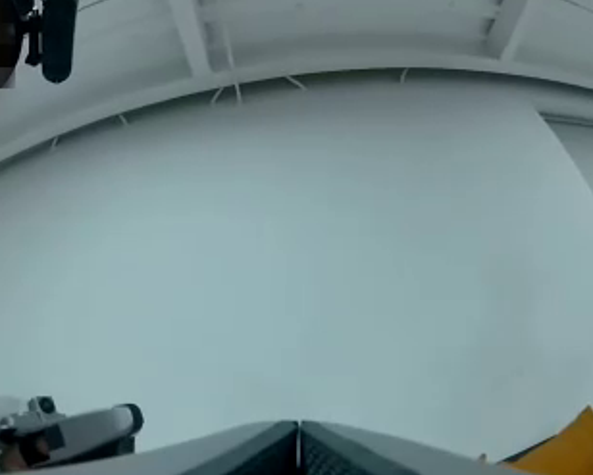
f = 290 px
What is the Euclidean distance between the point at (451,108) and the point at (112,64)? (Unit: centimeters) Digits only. 188.9
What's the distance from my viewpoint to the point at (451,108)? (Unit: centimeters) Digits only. 150.4
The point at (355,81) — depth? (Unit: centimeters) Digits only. 162.2
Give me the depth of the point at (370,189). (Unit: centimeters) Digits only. 124.2
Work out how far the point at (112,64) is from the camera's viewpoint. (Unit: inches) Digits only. 53.2
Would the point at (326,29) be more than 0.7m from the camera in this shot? Yes
